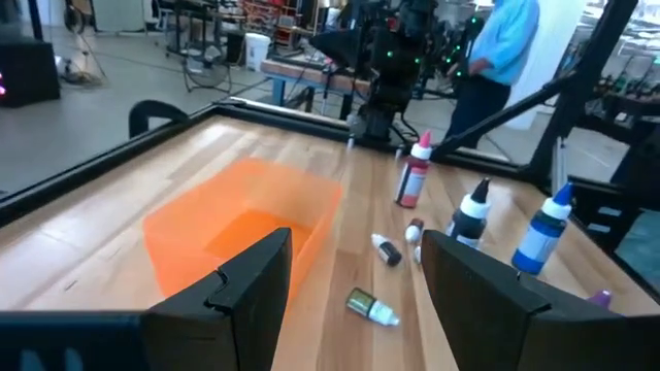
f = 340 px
- In a top-to-bottom list of what's in the photo, would the black-tipped bottle near (x=466, y=228) be placed ahead of the red-tipped bottle near (x=416, y=169)?
= no
- If one sentence says the black-tipped bottle near (x=466, y=228) is not left of centre and another says the black-tipped bottle near (x=466, y=228) is not right of centre, which sentence is correct, the first or the second?
= the first
